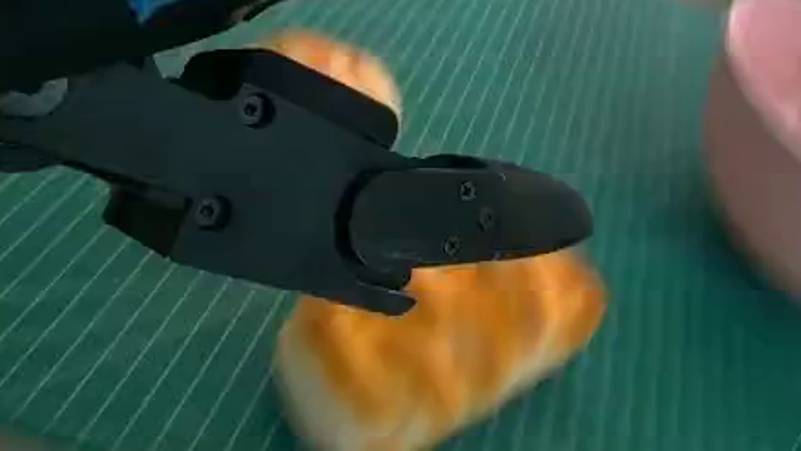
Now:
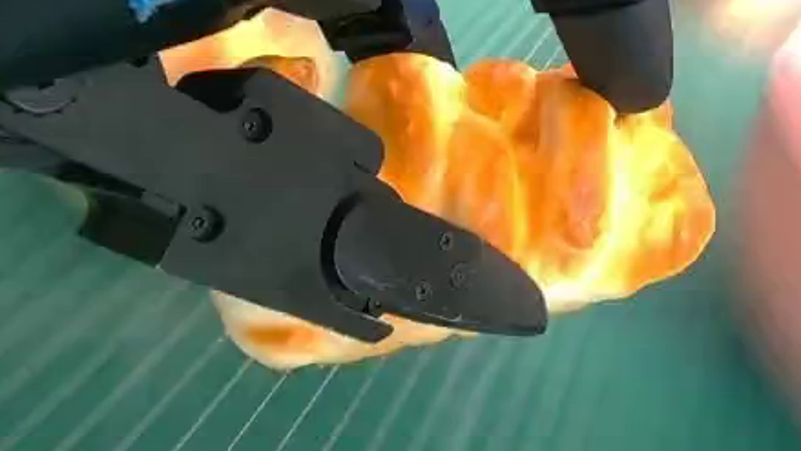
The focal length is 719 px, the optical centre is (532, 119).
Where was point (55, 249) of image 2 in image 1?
hidden
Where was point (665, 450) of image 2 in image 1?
[670, 314]
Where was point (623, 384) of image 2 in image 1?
[635, 274]
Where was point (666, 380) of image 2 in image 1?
[665, 268]
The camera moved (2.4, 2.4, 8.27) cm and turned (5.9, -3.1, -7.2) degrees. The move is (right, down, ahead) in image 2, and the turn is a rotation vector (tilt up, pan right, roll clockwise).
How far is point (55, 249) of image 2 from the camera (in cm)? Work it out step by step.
Match in image 1: hidden, so can't triangulate
Depth: about 18.9 cm
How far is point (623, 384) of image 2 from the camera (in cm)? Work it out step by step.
Match in image 1: (635, 274)
Lens distortion: small
Corrected for the turn = (635, 274) rotated by (-5.9, 3.1, 7.2) degrees = (653, 370)
Shift in x = 653 - 623 = 30 px
Pixels from centre = 653 - 532 = 121 px
Depth = (focal length * move right - pixels from centre * move ahead) / shift = (719 * 2.4 - 121 * 8.27) / 30 = (1725.6 - 1000.67) / 30 = 724.93 / 30 = 24.2 cm
